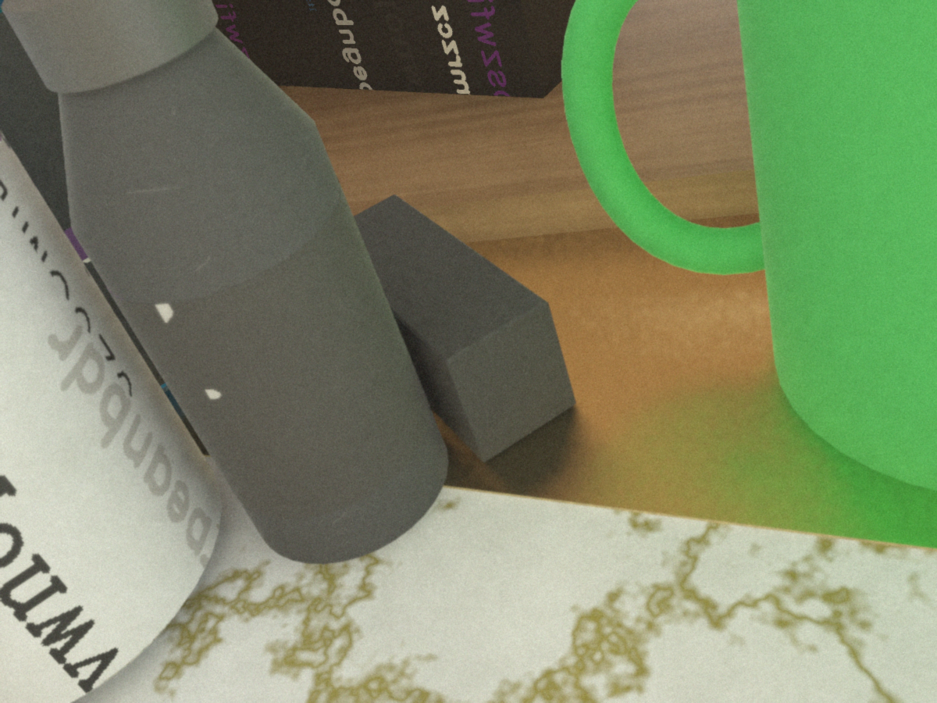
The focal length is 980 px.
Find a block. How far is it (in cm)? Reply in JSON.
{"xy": [467, 330], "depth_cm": 20.5}
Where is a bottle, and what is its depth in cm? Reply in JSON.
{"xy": [239, 270], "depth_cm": 16.2}
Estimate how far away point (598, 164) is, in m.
0.201
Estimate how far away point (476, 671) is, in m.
0.178
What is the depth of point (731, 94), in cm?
28.8
